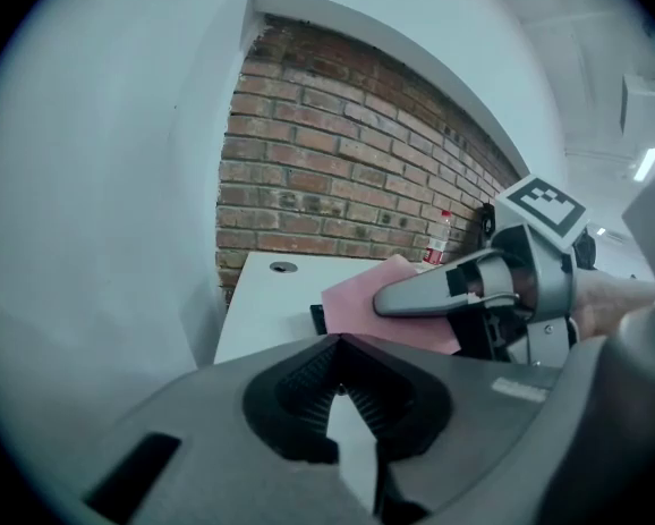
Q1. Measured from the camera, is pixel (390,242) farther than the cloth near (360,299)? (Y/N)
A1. Y

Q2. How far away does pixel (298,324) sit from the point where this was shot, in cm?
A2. Around 24.5 cm

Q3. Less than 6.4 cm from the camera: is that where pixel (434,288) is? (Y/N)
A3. N

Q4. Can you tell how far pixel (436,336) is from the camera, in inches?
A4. Around 4.6 in

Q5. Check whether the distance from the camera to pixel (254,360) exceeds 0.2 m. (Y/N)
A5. N

